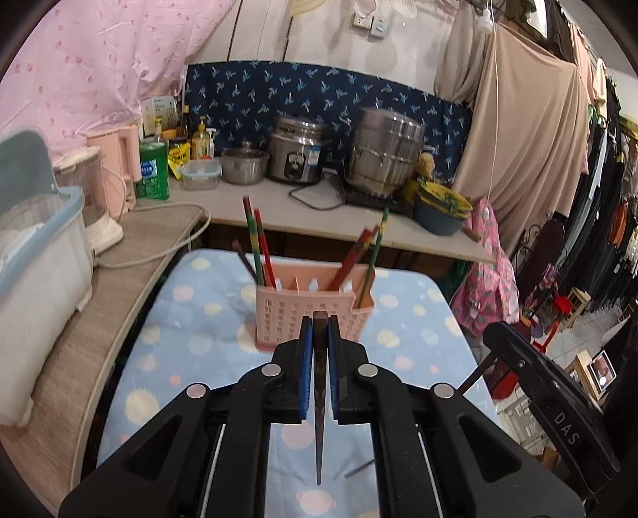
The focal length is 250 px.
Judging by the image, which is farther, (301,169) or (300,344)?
(301,169)

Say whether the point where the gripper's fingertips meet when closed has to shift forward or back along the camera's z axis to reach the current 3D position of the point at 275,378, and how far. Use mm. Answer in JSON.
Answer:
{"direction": "back", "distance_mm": 55}

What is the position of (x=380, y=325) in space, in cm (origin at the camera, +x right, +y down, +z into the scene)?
(12.4, 13.7, 48.1)

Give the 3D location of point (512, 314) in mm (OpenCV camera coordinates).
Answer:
(967, 283, 922)

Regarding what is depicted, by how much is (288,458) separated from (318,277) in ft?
0.918

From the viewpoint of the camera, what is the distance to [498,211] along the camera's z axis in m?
1.137

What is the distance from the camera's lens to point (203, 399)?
0.206 feet

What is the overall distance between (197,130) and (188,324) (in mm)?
872

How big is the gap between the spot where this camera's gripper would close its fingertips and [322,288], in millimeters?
270

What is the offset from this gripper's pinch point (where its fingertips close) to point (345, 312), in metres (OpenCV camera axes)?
(0.039, 0.045, 0.226)

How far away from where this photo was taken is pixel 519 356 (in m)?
0.103

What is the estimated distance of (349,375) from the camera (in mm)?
79

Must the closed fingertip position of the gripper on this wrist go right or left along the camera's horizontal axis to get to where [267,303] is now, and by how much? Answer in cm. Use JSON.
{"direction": "left", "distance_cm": 7.2}

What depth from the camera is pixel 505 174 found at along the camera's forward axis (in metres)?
0.984

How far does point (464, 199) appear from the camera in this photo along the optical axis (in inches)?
33.88

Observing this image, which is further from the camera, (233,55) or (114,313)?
(233,55)

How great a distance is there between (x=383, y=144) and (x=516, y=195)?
0.922 meters

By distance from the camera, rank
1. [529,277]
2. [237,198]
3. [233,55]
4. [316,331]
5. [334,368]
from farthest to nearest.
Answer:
1. [529,277]
2. [233,55]
3. [237,198]
4. [316,331]
5. [334,368]

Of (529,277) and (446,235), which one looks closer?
(446,235)

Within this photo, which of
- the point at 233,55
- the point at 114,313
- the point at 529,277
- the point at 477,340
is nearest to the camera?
the point at 114,313

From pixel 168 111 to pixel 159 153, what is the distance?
0.484m

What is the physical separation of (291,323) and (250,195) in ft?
1.895

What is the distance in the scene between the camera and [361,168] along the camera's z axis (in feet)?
2.750

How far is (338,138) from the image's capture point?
1.079 m

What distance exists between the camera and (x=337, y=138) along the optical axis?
3.529 feet

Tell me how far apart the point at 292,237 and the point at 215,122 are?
779mm

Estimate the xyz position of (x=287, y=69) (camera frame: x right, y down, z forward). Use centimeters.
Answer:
(-14.3, -84.5, 85.5)
